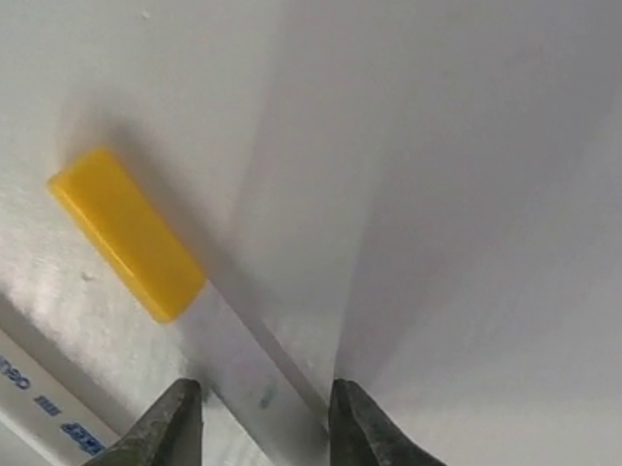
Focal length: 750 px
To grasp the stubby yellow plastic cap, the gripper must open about 1.2 centimetres.
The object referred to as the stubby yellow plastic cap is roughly 3.1 centimetres long.
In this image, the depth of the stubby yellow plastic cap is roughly 12.4 centimetres.
